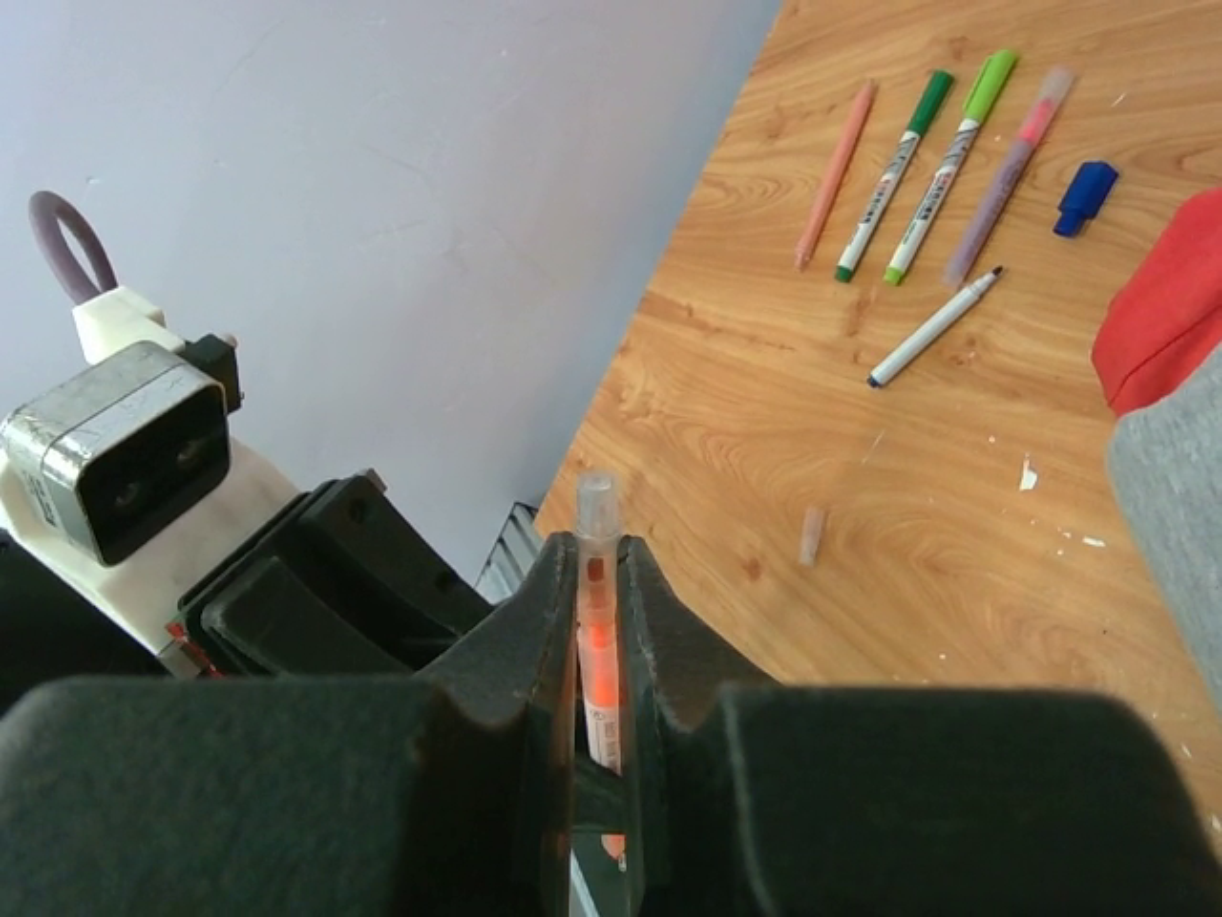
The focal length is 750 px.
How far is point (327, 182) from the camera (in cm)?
67.3
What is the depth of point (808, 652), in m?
0.39
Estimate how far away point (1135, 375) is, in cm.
27.7
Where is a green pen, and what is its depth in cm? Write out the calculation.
Location: (990, 81)
Edges: (890, 281), (1005, 50)
Span in the image = sqrt((1005 - 890)^2 + (281 - 50)^2) = 258 px
Real span ≈ 14.1 cm
Distance = focal length * real span / span in the image = 750 * 14.1 / 258 = 41.0 cm
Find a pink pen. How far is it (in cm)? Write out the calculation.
Location: (1058, 81)
Edges: (951, 285), (1065, 69)
Span in the image = sqrt((1065 - 951)^2 + (285 - 69)^2) = 244 px
Real span ≈ 12.1 cm
Distance = focal length * real span / span in the image = 750 * 12.1 / 244 = 37.2 cm
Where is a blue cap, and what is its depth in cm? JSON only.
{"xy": [1093, 182], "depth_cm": 33.5}
